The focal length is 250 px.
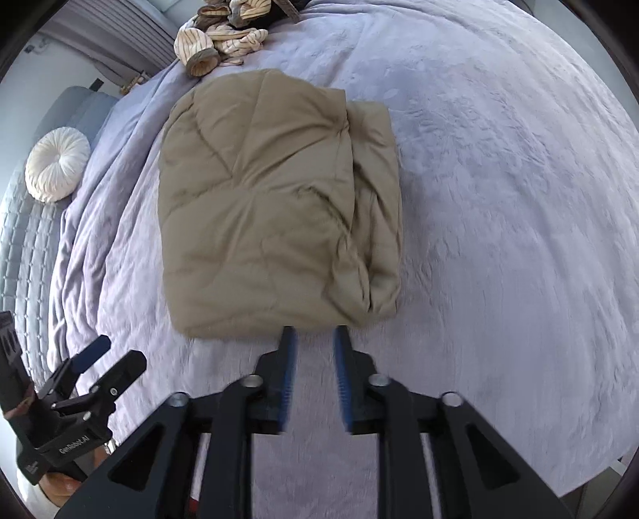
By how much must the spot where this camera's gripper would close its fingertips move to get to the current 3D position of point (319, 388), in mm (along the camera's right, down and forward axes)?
(4, 65, 70)

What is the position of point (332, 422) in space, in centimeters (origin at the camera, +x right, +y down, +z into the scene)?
(1.7, 13.1, 18.6)

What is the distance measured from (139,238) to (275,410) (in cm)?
50.5

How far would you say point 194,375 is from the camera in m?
0.26

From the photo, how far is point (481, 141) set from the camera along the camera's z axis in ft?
0.60

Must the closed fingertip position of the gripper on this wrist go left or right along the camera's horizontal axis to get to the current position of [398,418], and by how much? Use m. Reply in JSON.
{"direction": "right", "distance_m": 0.024}

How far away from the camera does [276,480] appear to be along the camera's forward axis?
21.2 cm

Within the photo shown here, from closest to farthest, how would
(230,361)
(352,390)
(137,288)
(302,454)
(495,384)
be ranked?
(352,390) < (495,384) < (302,454) < (230,361) < (137,288)

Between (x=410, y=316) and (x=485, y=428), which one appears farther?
(x=410, y=316)

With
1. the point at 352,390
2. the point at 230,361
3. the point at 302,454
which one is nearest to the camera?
the point at 352,390

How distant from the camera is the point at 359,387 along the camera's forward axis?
0.255ft

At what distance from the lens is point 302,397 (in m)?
0.20

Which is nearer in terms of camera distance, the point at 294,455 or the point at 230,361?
the point at 294,455

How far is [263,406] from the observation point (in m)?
0.07

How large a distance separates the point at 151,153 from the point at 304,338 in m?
0.61

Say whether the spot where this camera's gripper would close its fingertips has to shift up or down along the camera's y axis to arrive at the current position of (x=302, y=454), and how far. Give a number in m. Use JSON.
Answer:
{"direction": "down", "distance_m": 0.142}

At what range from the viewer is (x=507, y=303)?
0.16 m

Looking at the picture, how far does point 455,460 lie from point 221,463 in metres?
0.06

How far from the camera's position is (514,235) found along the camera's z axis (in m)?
0.17

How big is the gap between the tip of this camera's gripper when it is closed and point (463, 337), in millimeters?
127

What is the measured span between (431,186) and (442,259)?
2.84 inches

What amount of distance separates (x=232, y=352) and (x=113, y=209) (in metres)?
0.59

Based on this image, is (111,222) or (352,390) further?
(111,222)

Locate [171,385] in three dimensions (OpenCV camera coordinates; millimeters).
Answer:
(-196, 156, 274)

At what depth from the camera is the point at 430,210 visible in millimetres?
201

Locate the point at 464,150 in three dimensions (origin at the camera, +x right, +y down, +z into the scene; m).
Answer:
(0.152, -0.123, 0.192)

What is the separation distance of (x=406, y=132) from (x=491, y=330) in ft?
0.71
